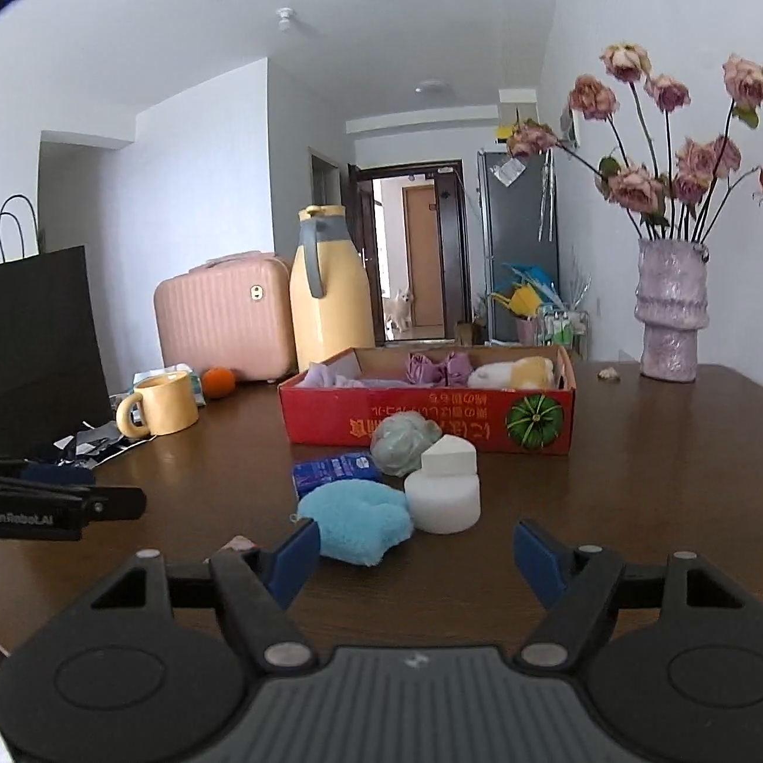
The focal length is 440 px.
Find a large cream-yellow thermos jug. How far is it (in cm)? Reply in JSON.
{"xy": [330, 297], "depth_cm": 66.9}
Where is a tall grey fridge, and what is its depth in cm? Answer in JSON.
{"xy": [510, 210], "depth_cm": 287.9}
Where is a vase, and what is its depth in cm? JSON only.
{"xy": [673, 269], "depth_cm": 57.9}
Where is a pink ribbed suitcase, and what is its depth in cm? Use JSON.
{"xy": [223, 313], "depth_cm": 74.2}
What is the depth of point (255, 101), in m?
2.338
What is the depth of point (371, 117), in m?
3.855
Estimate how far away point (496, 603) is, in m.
0.248
